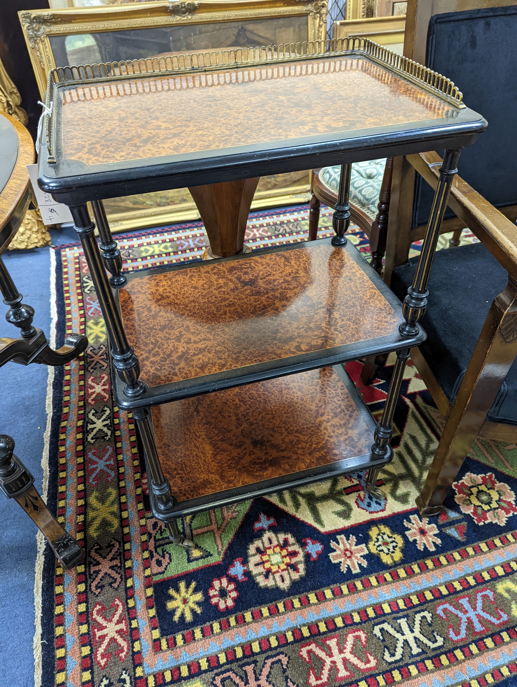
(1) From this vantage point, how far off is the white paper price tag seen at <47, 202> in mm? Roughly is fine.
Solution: 664 mm
